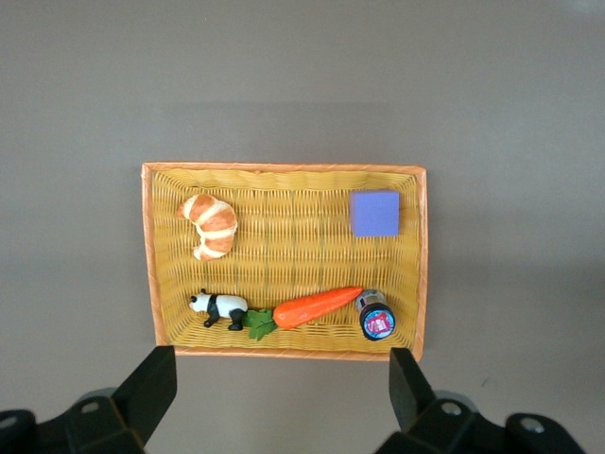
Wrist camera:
<question>Let's figure out how wide the purple block at 374,208 is. [mm]</question>
<answer>65 millimetres</answer>
<question>I'm about to grab the tray at 295,250. How wide is it in mm?</question>
<answer>279 millimetres</answer>
<question>Tell me how far into the scene the toy panda at 225,306 sits, measured from the camera. [mm]</question>
<answer>561 millimetres</answer>
<question>From end to end, how long is the tray at 295,250 in mm?</question>
<answer>397 millimetres</answer>
